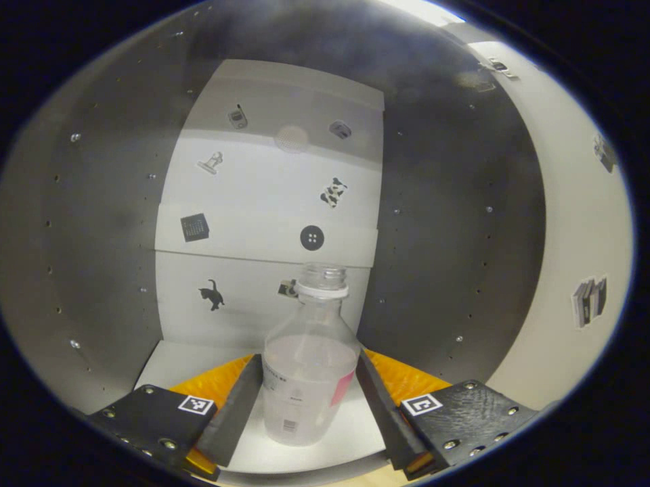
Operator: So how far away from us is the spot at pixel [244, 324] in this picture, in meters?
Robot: about 0.314 m
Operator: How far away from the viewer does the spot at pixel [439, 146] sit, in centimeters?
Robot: about 24.8 cm
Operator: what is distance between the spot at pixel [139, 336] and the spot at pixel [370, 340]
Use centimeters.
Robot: about 37.1 cm
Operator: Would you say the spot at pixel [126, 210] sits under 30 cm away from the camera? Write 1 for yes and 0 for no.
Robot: 1
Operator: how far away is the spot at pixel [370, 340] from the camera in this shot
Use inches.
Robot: about 13.8 in
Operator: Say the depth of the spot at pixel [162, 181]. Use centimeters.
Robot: about 23.6 cm
